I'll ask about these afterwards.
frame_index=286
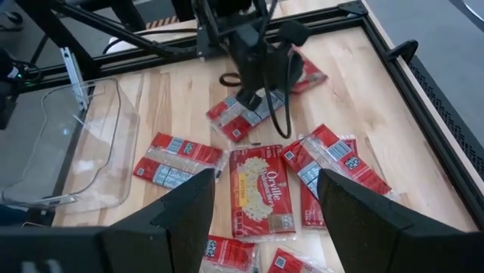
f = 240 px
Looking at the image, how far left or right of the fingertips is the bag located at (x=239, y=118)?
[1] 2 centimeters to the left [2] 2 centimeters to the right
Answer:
1
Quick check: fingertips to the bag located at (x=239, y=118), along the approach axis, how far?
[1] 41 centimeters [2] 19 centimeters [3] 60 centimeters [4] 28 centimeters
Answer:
1
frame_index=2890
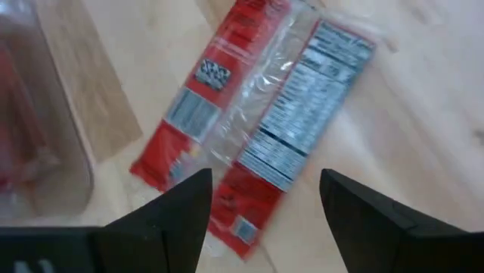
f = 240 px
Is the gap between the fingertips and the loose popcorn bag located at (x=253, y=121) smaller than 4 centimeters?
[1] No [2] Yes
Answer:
1
